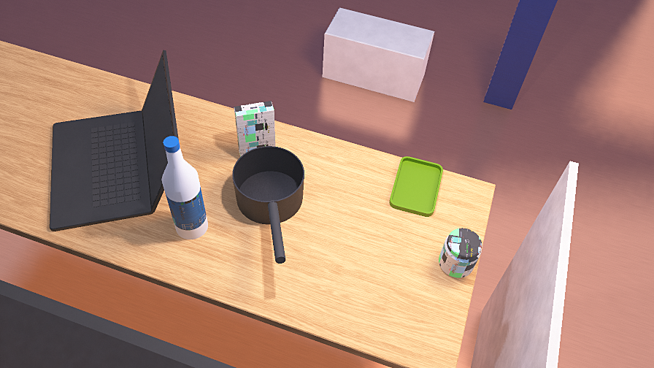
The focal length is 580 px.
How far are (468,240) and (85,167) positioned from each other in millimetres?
953

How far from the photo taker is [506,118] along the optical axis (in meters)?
2.598

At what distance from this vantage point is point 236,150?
60.35 inches

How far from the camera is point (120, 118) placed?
61.72 inches

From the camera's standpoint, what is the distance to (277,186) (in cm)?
146.2

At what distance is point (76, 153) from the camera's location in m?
1.486

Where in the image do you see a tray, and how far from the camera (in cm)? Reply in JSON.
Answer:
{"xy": [416, 186], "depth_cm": 148.4}

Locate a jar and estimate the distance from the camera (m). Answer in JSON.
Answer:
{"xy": [460, 253], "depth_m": 1.261}

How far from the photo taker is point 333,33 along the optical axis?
8.212ft

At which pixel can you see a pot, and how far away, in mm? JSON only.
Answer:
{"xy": [269, 183], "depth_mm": 1466}

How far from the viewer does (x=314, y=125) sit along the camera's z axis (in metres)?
2.519

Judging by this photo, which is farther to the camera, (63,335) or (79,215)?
(79,215)

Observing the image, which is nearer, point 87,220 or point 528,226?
point 87,220

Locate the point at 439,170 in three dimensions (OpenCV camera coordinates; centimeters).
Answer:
(29.4, -3.5, 152.0)

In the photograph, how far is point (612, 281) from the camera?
2111mm

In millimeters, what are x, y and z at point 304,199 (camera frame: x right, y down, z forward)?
(-57, 39, 1446)

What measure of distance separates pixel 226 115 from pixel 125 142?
0.276 metres

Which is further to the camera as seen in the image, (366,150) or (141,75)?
(141,75)

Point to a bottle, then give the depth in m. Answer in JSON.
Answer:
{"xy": [183, 193], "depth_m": 1.219}

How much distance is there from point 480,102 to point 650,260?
96.1cm

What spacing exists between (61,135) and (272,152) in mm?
570
